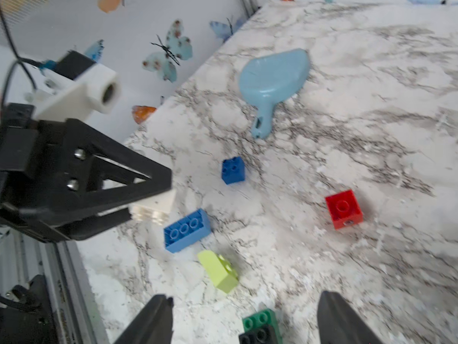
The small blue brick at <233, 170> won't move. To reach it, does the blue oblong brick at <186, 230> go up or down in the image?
Up
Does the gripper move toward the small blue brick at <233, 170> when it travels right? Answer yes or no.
No
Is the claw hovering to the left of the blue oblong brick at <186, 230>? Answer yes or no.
No
